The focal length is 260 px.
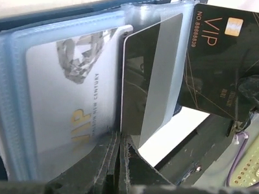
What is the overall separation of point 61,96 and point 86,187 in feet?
0.156

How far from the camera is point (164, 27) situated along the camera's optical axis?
13.9 cm

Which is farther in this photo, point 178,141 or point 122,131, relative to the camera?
point 178,141

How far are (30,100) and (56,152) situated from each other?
0.110 feet

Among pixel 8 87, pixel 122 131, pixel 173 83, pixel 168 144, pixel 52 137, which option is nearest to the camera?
pixel 8 87

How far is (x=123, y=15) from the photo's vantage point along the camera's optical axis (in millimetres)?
117

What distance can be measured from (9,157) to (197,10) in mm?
134

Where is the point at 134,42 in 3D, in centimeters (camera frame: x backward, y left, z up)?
(-12.3, -0.2, 2.6)

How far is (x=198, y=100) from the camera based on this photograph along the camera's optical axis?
0.196 metres

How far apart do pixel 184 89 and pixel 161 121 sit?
3.0 cm

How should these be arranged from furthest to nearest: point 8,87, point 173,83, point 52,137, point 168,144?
point 168,144 > point 173,83 > point 52,137 > point 8,87

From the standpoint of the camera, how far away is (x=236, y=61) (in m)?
0.168

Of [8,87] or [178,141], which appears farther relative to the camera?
[178,141]

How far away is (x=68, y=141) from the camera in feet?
0.398

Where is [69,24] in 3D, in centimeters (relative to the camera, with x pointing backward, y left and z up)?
(-9.7, 2.3, 2.7)

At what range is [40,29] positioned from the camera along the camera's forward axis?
3.52 inches

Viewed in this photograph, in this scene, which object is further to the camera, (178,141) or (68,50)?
(178,141)

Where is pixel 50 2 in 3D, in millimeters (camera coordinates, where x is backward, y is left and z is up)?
(-97, 30, 36)

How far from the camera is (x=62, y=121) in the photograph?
0.370 feet

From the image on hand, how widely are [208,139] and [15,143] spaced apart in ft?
0.966

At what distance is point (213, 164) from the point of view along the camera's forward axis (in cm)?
45.0

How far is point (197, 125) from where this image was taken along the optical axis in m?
0.295
